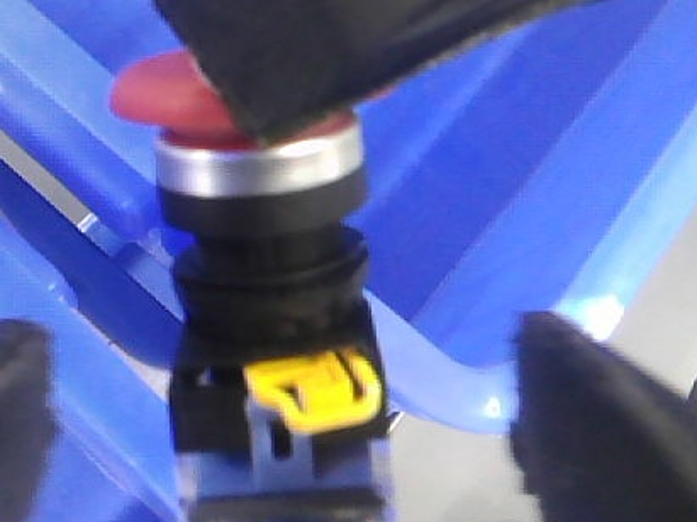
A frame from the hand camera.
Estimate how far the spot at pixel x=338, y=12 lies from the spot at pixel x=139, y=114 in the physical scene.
3.7cm

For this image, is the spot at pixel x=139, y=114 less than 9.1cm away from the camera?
No

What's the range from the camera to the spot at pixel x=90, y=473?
33.1cm

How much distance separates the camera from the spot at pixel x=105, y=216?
22.7cm

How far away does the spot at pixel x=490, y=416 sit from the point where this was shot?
20.9cm

